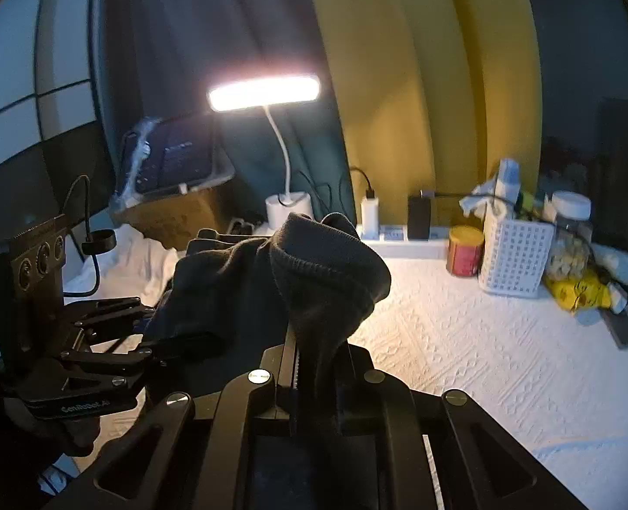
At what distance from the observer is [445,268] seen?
1.285ft

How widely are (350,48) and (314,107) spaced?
127mm

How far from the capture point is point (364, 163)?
439mm

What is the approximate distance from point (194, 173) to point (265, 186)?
6.06 inches

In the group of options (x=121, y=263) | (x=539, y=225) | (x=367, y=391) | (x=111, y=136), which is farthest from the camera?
(x=111, y=136)

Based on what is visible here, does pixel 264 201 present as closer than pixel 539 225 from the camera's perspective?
No

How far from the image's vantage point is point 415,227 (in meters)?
0.42

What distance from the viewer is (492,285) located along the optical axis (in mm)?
316

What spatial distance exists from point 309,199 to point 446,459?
1.667ft

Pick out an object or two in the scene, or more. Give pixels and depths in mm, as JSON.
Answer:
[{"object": "cardboard box", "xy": [174, 218], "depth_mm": 484}, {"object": "garment", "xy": [330, 274], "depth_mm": 90}, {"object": "white perforated basket", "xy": [514, 257], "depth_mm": 286}, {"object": "red tin", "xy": [465, 250], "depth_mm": 349}, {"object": "lit white desk lamp", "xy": [265, 94], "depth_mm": 318}]

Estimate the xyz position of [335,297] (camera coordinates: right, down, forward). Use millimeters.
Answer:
(7, 14, 89)

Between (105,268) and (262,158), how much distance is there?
1.246ft

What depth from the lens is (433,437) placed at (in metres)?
0.06

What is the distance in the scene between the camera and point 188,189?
0.46m

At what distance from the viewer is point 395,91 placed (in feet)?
1.09

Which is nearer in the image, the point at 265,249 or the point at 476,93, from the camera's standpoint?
the point at 265,249

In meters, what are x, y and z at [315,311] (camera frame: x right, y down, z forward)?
(0.001, 0.019, 0.091)

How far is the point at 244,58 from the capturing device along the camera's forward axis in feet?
1.20
